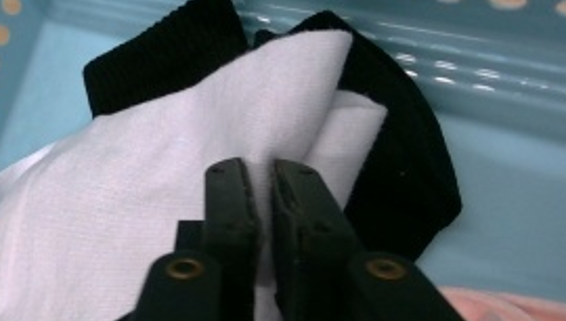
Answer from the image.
Which one is deeper in the image, the point at 206,229 or the point at 409,215? Answer in a sentence. The more distant is the point at 409,215.
ok so the point at 497,257 and the point at 122,80, which one is further away from the camera in this shot
Tell me briefly. The point at 122,80, I'd say.
Depth of the point at 485,179 from the viewer? A rough figure will do. Tell me briefly. 0.14m, roughly.
Give the depth of the point at 124,9 relative to the camera. A rough figure will do. Tell me briefly. Maybe 0.19m.
distance camera the point at 426,133
A rough figure will do. Tell me briefly. About 0.13m.
If you stretched a string from the point at 497,257 straight to the point at 122,80, how long would it be? A rough figure will do. Tell me briefly. Best guess: 0.14m.
